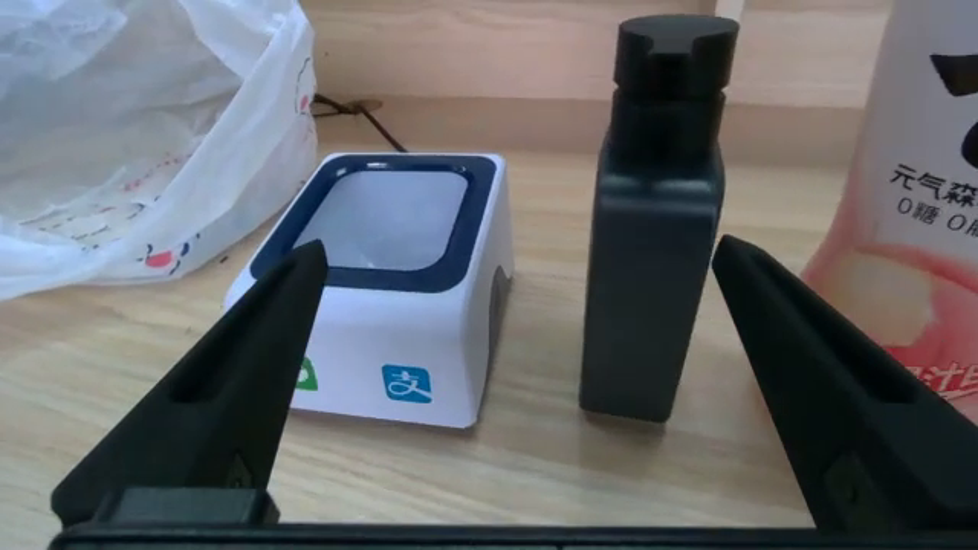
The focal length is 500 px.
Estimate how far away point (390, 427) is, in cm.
20.6
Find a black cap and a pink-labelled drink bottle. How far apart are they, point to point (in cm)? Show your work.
Black cap: at (673, 58), depth ≈ 11.5 cm
Pink-labelled drink bottle: at (917, 199), depth ≈ 12.3 cm
Gap across the image ≈ 7.1 cm
Depth gap = 12.3 - 11.5 = 0.8 cm
Total distance = sqrt(gap across the image^2 + depth gap^2) = sqrt(7.1^2 + 0.8^2) = 7.1 cm
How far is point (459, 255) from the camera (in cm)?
18.3
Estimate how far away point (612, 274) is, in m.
0.149
